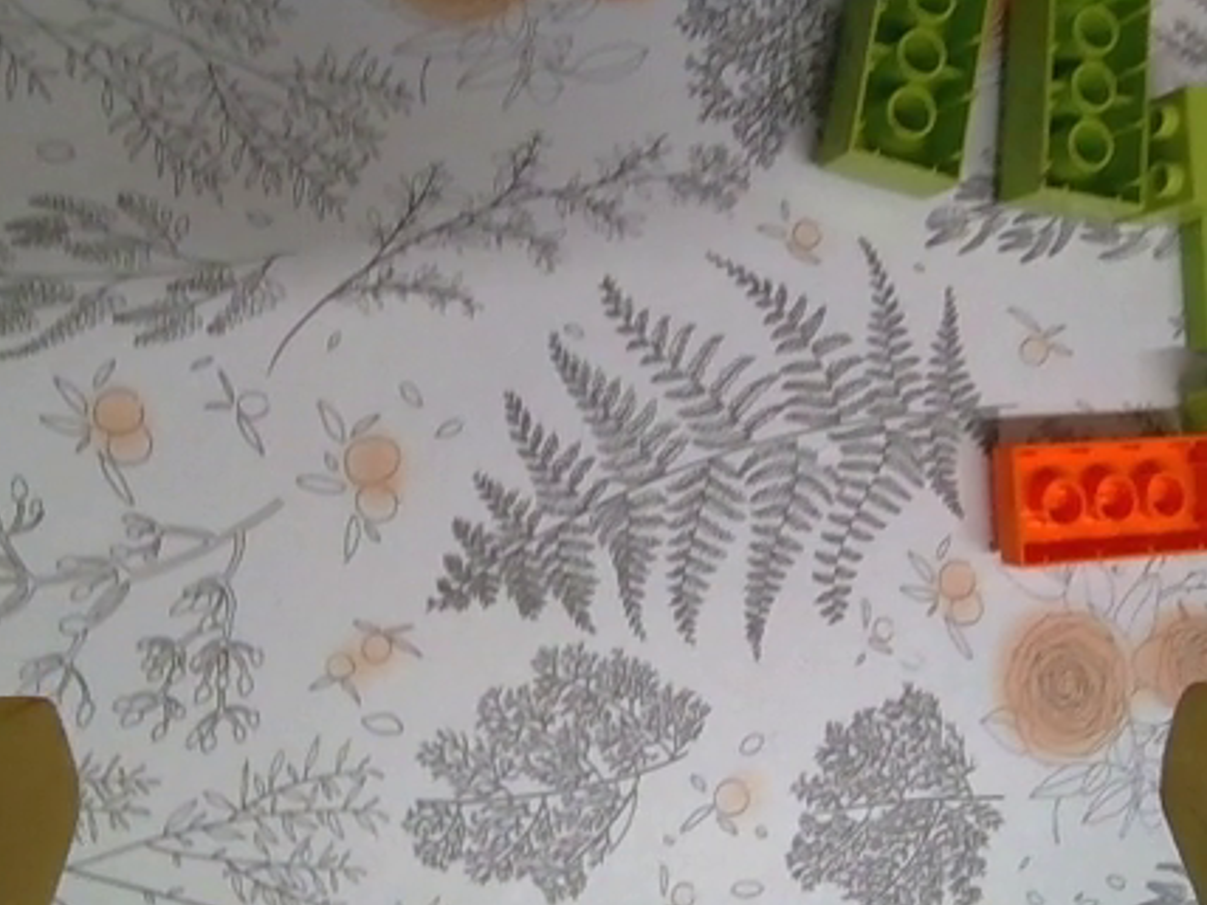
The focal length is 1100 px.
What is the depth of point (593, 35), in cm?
28.2
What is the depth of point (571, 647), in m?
0.27
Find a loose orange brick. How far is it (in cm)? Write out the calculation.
Pixel: (1106, 494)
Opposite edges: (1104, 435), (1110, 559)
Size in the image = √((1110 - 1104)² + (559 - 435)²) = 124 px
Physical size ≈ 3.3 cm
Distance from the camera = focal length × physical size / size in the image = 1100 × 3.3 / 124 = 29.3 cm
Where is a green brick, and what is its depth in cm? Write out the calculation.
Pixel: (912, 54)
Opposite edges: (838, 44), (976, 72)
Size in the image = √((976 - 838)² + (72 - 44)²) = 141 px
Physical size ≈ 3.6 cm
Distance from the camera = focal length × physical size / size in the image = 1100 × 3.6 / 141 = 28.1 cm
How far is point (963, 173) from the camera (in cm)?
30.2
